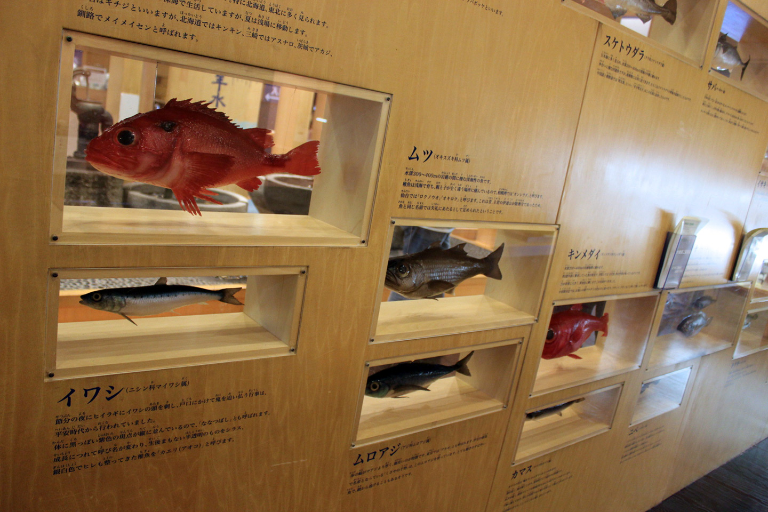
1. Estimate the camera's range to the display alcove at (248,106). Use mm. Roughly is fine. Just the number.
897
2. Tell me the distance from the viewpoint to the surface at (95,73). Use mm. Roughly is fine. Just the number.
847
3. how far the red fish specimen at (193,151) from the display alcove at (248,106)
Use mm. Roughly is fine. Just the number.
114
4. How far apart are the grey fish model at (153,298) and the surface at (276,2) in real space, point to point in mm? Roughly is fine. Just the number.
386
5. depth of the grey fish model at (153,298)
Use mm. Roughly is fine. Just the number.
866
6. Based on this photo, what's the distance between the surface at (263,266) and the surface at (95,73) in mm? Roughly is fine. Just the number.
308
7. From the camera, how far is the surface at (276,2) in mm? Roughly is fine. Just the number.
803
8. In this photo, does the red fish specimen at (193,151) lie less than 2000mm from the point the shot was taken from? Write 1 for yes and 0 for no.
1
